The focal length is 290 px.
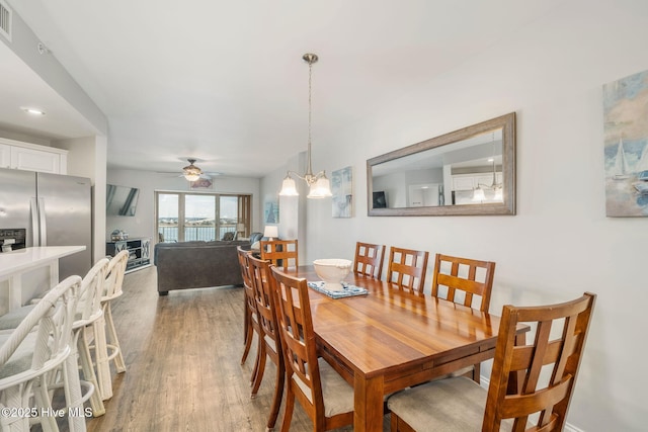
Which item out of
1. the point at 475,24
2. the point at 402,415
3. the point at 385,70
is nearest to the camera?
the point at 402,415

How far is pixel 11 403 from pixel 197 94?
277cm

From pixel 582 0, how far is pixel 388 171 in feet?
6.14

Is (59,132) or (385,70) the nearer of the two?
(385,70)

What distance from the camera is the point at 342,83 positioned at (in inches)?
108

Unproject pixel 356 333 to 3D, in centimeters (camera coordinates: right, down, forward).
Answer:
(15, 54, 135)

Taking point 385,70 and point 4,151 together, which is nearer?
point 385,70

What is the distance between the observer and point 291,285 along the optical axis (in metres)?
1.27

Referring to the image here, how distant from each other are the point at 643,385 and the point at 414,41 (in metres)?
2.37

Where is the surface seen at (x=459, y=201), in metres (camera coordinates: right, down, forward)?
(1.10, -0.12, 2.37)

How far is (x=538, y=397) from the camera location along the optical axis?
928mm

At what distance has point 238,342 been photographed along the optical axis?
9.78 ft

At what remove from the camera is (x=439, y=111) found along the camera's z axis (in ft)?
8.41

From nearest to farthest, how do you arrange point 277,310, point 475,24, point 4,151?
point 277,310
point 475,24
point 4,151

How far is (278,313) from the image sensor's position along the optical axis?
1515 mm

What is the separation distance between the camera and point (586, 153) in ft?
5.26

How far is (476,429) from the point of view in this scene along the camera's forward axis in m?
1.10

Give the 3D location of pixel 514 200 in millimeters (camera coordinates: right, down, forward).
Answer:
(1271, -101, 1938)

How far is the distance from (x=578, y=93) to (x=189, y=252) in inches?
195

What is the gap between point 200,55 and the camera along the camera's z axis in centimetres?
227

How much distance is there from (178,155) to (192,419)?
16.8 feet

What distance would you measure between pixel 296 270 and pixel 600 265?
7.01 ft

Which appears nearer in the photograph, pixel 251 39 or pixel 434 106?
pixel 251 39
